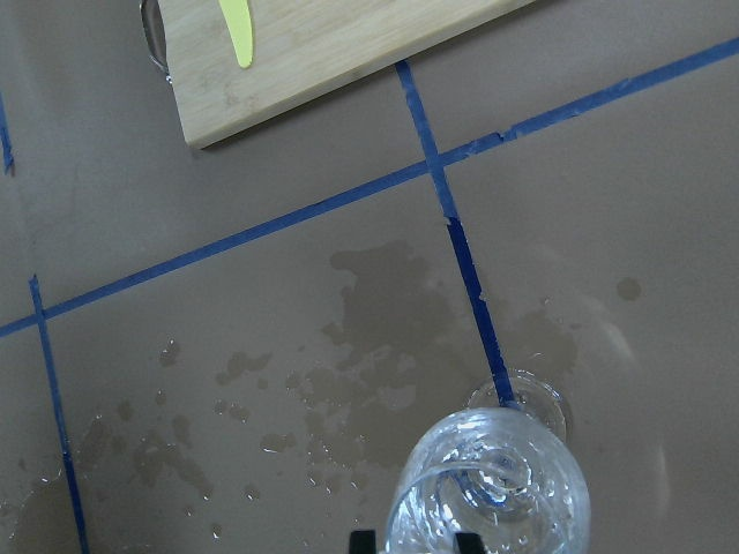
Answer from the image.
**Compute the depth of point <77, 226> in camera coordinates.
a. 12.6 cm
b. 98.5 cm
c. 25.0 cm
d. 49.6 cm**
d

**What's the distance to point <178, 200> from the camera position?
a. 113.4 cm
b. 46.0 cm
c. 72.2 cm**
b

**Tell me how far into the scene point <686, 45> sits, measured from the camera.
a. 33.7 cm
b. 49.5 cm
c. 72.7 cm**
a

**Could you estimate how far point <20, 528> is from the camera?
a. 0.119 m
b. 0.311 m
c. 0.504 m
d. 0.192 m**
c

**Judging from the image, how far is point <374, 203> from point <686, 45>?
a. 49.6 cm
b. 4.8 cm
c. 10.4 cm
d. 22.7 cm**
d

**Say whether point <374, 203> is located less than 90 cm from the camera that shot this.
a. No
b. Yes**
b

